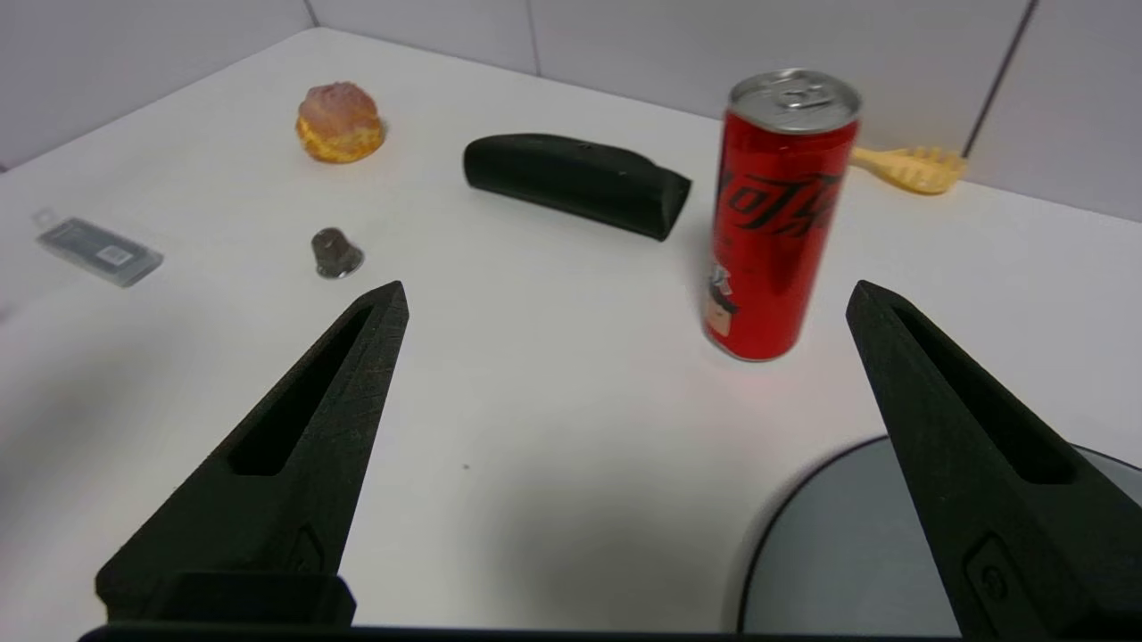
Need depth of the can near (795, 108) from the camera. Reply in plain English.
Estimated at 0.233m.

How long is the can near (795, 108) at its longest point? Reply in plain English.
It measures roughly 0.156m.

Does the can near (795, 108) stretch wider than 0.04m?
Yes.

